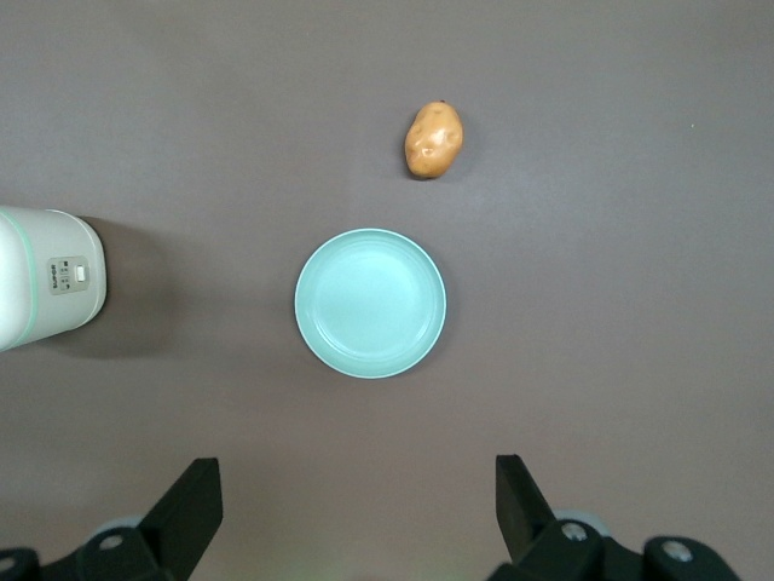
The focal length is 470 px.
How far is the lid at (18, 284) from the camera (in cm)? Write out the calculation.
True size ~ 12.6 cm
Opposite edges: (18, 224), (18, 341)
Size in pixels = 341 - 224 = 117 px
Distance from the camera = focal length * true size / size in pixels = 470 * 12.6 / 117 = 50.6 cm
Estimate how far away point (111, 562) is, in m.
0.088
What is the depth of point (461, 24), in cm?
59.4
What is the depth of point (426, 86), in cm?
60.4
